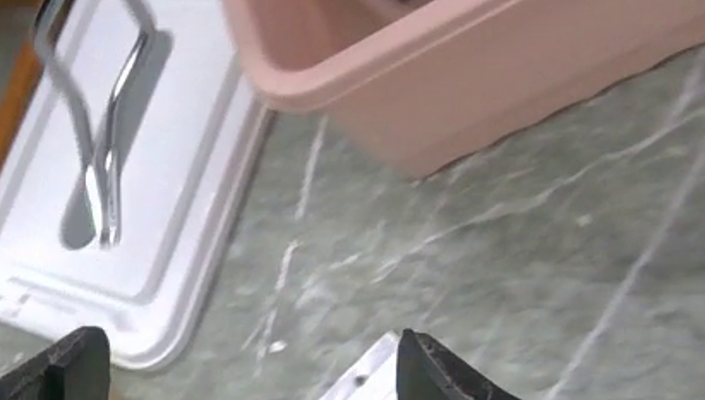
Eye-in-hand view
(1) Report the depth value at the point at (333, 100). No need to be exact.
Solution: 12 inches
(2) From the camera's viewpoint, is the point at (302, 100) closer in than the point at (417, 297)? Return a boolean.
Solution: true
(3) How much greater is the camera distance to the point at (136, 30) than to the point at (373, 375)? No need to be exact.
Solution: 6 inches
(4) What distance separates the point at (304, 272) from the camera? No need to be exact.
Solution: 17 inches
(5) The point at (302, 100) and the point at (373, 375): distance? No need to be exact.
Solution: 6 inches
(6) i need the depth for the point at (12, 194)
No need to be exact.
Solution: 21 inches
(7) What is the true 3D distance from the point at (136, 30) to the point at (333, 100)? No need to be exact.
Solution: 12 inches
